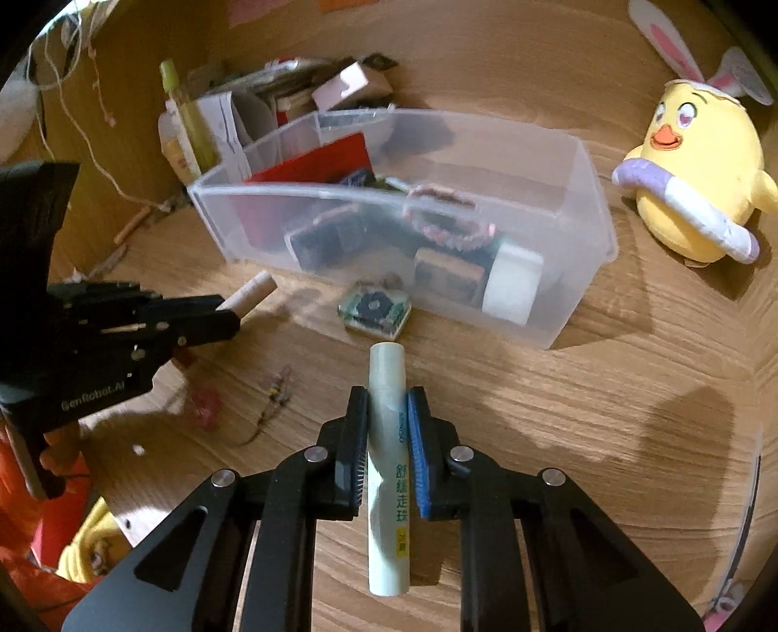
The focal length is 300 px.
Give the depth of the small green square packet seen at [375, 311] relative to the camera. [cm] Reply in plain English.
Measured from the camera, the small green square packet seen at [375, 311] is 16.4 cm away.
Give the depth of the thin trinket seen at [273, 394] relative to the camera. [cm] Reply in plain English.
Measured from the camera, the thin trinket seen at [273, 394] is 15.3 cm away.
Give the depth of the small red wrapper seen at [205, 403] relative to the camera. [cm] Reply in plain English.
Measured from the camera, the small red wrapper seen at [205, 403] is 15.2 cm away.
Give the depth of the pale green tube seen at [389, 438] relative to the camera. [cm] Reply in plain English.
Measured from the camera, the pale green tube seen at [389, 438] is 10.6 cm away.
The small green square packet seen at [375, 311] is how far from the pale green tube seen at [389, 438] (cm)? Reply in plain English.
Taking depth into account, the pale green tube seen at [389, 438] and the small green square packet seen at [375, 311] are 7.6 cm apart.
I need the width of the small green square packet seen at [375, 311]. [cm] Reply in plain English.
The width of the small green square packet seen at [375, 311] is 4.0 cm.
